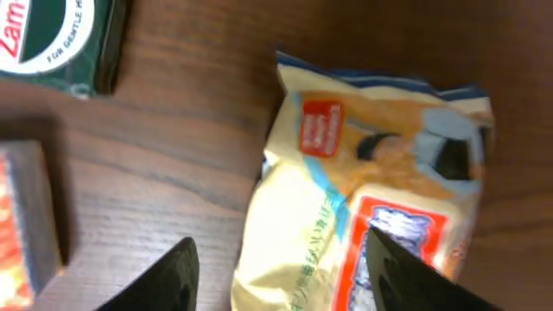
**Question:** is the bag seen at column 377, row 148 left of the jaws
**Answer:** Nope.

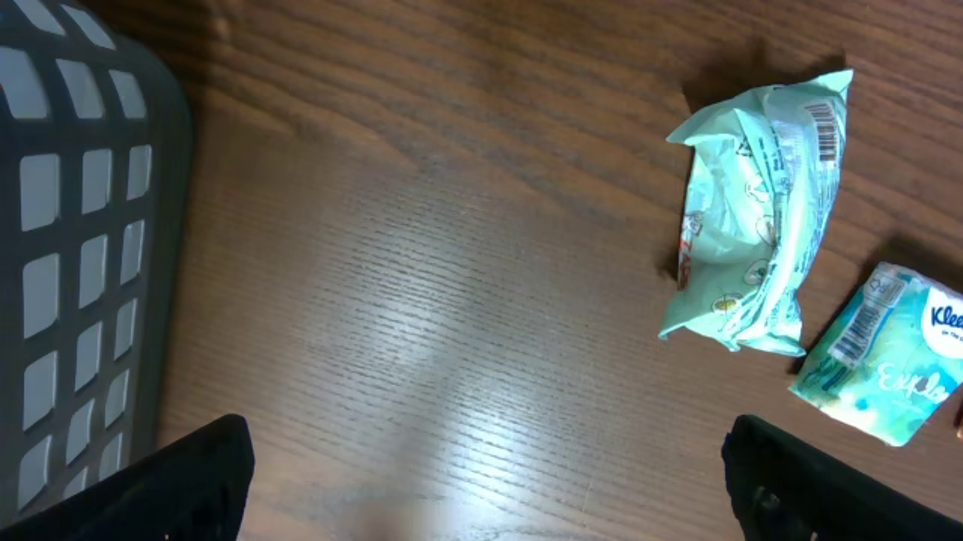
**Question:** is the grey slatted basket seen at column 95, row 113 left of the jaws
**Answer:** Yep.

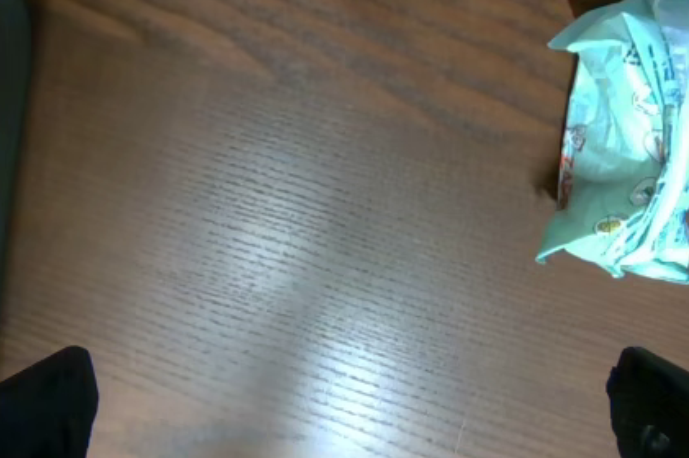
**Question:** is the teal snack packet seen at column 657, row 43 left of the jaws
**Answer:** Nope.

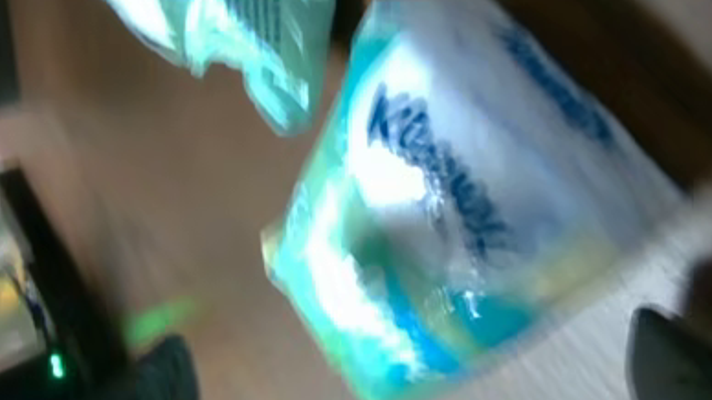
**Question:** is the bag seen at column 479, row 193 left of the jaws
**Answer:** Nope.

